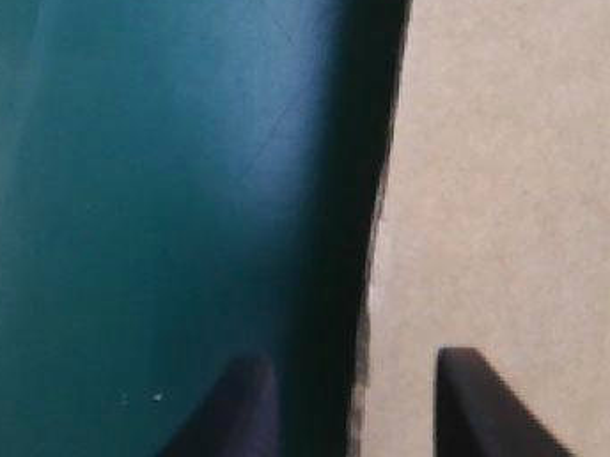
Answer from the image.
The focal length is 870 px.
- Find the depth of the spot at pixel <192, 179>. A rough figure will do.
- 0.20 meters
- From this vantage point, how far off is the spot at pixel <29, 388>? A rough figure will do.
- 0.20 meters
- How far does the spot at pixel <389, 20> lie from the point of view of this shot? A rough figure will do.
- 0.20 meters
